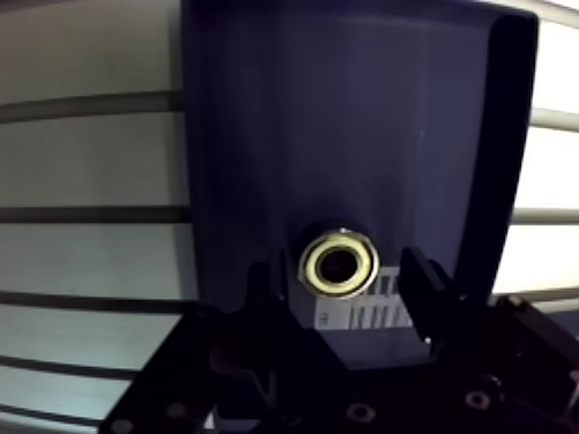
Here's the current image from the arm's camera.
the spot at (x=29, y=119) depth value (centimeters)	16.6
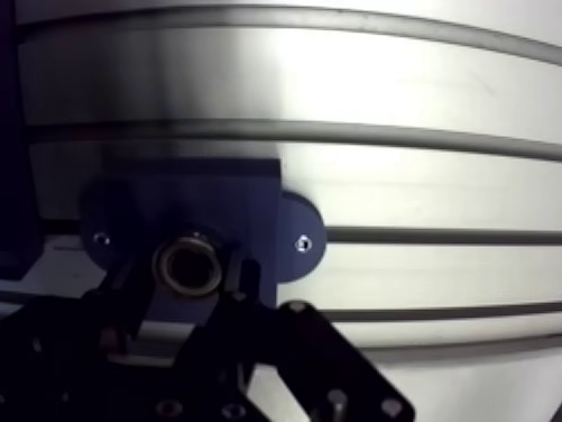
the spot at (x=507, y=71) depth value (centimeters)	17.3
